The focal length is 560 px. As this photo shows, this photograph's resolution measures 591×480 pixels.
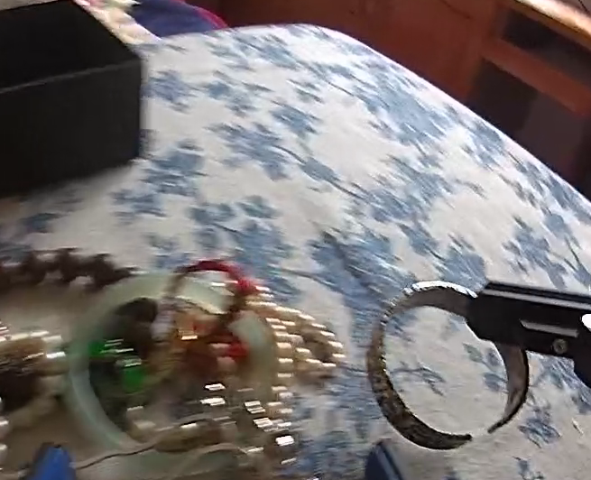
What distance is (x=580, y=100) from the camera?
1.121 m

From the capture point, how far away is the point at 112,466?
15.6 centimetres

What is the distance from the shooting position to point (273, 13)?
5.774ft

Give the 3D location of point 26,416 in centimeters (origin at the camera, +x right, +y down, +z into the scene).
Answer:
(-8.5, 5.5, 15.5)

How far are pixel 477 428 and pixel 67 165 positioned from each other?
217 millimetres

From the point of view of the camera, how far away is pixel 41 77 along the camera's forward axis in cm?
32.0

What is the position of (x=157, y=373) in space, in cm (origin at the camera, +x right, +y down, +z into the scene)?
(-4.6, 4.5, 18.0)

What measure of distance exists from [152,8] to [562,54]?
3.321ft

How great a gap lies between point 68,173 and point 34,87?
5.2 centimetres

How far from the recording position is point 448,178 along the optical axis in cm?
32.9

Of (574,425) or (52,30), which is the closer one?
(574,425)

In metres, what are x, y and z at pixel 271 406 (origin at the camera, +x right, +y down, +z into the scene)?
(-0.008, 0.055, 0.179)

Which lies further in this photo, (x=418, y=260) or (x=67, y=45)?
(x=67, y=45)

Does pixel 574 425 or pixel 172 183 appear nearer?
pixel 574 425

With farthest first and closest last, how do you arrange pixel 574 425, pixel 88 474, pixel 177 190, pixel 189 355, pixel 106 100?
pixel 177 190
pixel 106 100
pixel 574 425
pixel 189 355
pixel 88 474

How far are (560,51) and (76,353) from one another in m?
1.367

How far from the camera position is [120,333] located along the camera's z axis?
7.10 inches

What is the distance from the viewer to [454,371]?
21.5 centimetres

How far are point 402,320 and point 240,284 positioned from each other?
8.6 cm

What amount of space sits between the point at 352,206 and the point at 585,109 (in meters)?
1.085

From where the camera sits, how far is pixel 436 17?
1.338 m

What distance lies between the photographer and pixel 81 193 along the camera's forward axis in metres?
0.254

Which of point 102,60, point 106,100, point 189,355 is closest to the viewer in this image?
point 189,355
